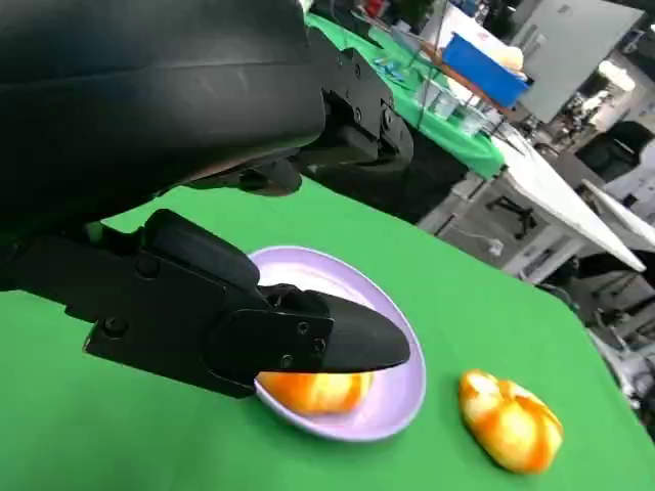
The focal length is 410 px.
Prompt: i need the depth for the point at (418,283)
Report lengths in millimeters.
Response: Around 518 mm

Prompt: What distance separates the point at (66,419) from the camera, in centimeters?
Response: Around 21.9 cm

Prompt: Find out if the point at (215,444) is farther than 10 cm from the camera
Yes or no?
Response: Yes

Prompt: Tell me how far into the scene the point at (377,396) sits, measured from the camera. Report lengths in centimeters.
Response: Around 33.6 cm

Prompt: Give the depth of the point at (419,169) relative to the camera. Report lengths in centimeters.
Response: Around 101.4 cm

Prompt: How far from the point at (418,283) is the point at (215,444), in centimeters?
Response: Around 33.4 cm

